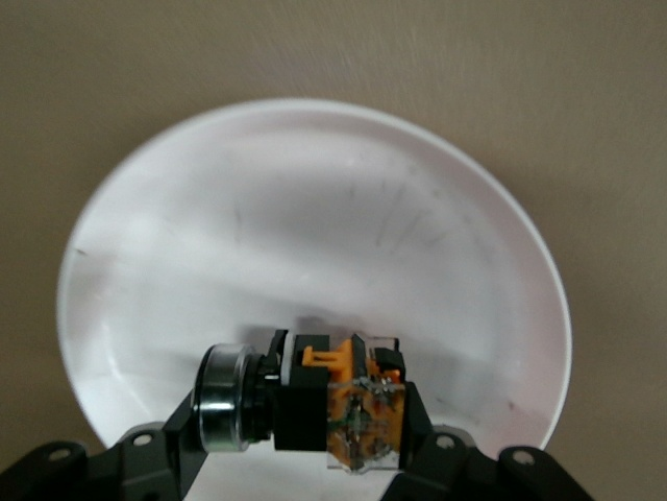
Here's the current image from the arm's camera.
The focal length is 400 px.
Check whether the distance from the camera to the surface at (x=535, y=389) is below 0.2 metres.

yes

Check if the surface at (x=104, y=283) is closer to camera than the surface at (x=248, y=451).

yes

Depth estimate for the surface at (x=152, y=54), please. (Unit: meters)

0.14 metres

Where along the depth axis is the surface at (x=411, y=238), counting from the camera? (Unit: meters)

0.14 metres

What depth does the camera see the surface at (x=404, y=277) at? (Unit: meters)

0.15 metres

How far does the surface at (x=248, y=451) sit from the surface at (x=404, y=277)? (Unit: meters)

0.11 metres

